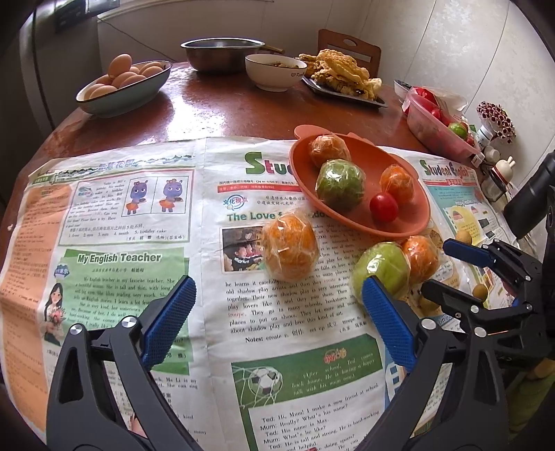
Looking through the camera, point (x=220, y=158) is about 201 millimetres away.
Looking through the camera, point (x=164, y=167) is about 185 millimetres away.
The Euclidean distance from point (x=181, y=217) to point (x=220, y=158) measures 75 millimetres.
